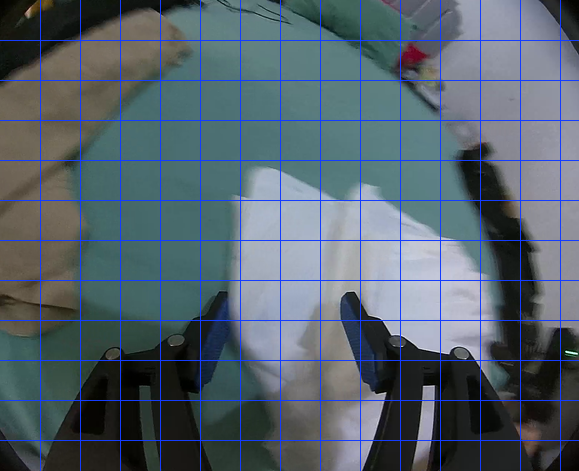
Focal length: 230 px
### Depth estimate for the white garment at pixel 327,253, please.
14.5 centimeters

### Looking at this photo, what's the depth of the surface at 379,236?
17.6 centimeters

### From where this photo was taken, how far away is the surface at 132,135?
10.9 centimeters

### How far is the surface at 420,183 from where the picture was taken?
29.6 centimeters

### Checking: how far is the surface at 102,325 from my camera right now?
6.8 centimeters

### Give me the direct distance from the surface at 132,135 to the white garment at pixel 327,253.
14.7 centimeters

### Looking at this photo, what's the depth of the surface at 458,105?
138.8 centimeters

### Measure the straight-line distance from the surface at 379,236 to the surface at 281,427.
15.3 centimeters

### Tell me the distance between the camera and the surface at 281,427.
8.8 centimeters

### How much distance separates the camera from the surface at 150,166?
10.9 centimeters

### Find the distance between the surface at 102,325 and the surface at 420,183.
37.6 centimeters

